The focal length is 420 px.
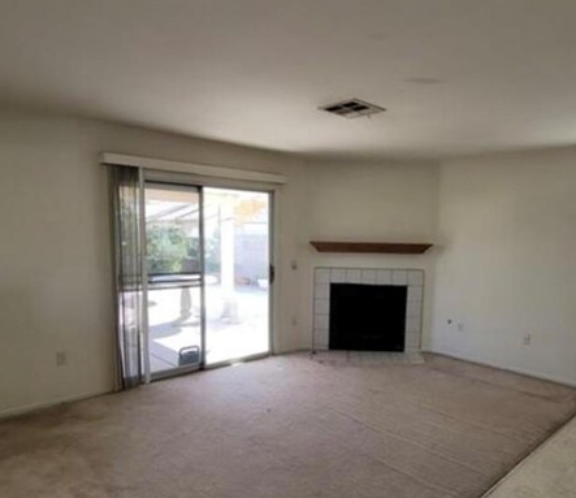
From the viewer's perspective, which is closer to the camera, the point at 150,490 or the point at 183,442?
the point at 150,490

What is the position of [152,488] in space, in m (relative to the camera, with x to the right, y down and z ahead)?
(-0.78, 1.38, 2.43)

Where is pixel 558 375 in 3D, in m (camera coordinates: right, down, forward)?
(2.79, 1.30, 4.27)

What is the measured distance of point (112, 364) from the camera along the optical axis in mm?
3860

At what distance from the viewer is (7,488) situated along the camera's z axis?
7.91ft

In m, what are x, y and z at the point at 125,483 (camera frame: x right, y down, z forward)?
(-0.95, 1.38, 2.48)

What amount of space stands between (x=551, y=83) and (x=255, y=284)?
3.53m

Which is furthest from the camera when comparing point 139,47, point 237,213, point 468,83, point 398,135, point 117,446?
point 237,213

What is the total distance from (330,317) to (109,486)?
330 cm

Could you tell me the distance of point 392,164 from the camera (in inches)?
208

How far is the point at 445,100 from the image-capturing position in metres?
2.77

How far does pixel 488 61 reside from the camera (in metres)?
2.12

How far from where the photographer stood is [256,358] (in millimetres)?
4896

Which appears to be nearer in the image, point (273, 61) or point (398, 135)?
point (273, 61)

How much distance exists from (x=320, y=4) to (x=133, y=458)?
111 inches

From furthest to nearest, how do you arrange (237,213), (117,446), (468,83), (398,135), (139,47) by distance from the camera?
(237,213)
(398,135)
(117,446)
(468,83)
(139,47)

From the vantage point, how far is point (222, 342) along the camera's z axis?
4.84m

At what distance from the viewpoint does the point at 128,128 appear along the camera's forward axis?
12.4ft

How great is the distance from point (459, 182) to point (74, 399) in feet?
15.2

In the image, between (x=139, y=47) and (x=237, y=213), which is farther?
(x=237, y=213)

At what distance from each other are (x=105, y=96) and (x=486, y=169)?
13.2ft

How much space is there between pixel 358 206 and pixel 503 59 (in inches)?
128

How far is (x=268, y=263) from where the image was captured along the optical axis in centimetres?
504
